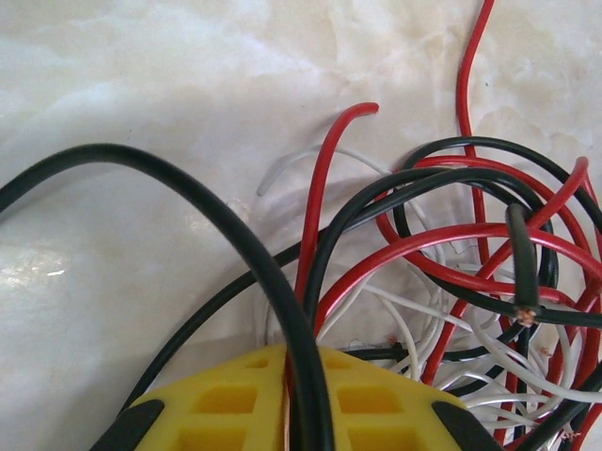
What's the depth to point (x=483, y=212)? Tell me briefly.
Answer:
About 12.9 cm from the camera.
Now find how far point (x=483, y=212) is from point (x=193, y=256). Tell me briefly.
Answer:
It's about 9.9 cm.
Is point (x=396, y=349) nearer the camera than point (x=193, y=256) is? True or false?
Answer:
False
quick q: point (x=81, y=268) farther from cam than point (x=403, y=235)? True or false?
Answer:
False
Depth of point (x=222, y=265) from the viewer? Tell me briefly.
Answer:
Its depth is about 9.5 cm.
